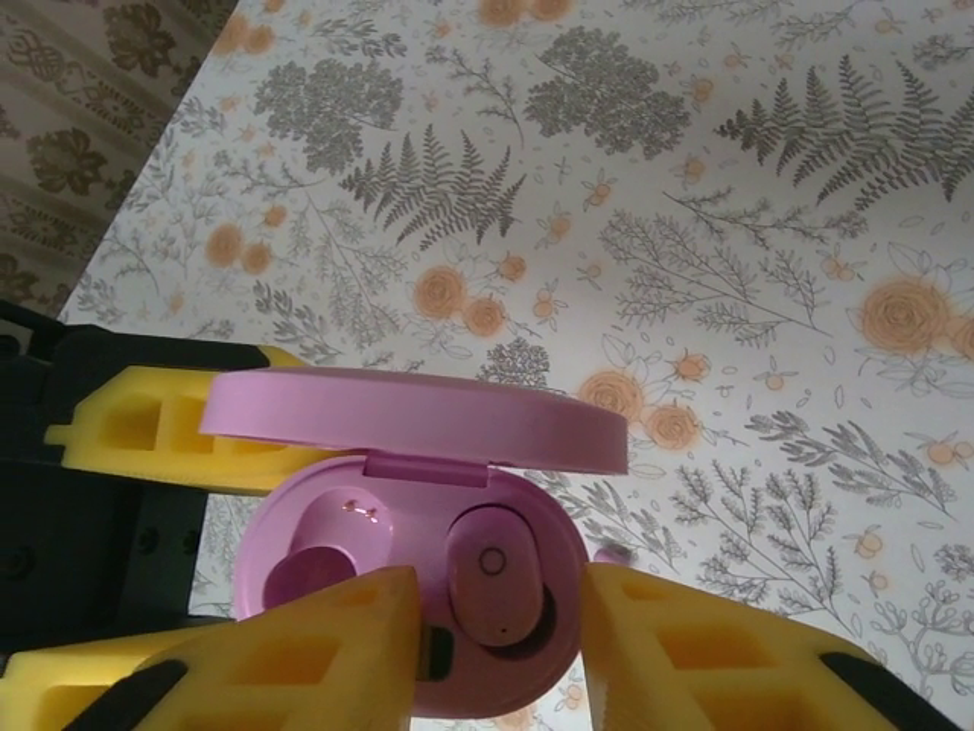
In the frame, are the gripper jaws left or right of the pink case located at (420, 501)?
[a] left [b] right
b
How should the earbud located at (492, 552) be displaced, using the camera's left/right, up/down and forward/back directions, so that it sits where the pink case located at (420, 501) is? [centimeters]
1.2 centimetres left / 0.7 centimetres up / 0.4 centimetres forward
